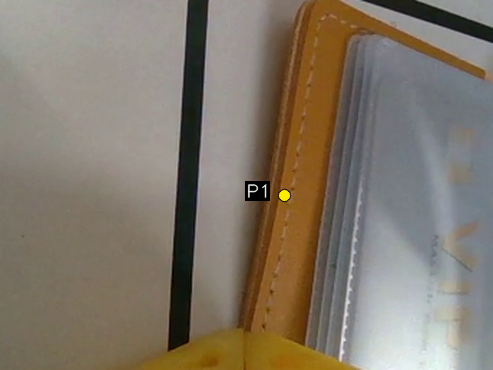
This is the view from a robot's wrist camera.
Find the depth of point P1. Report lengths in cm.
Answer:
9.5 cm
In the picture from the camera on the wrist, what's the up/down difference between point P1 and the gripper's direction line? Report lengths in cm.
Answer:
2.4 cm up
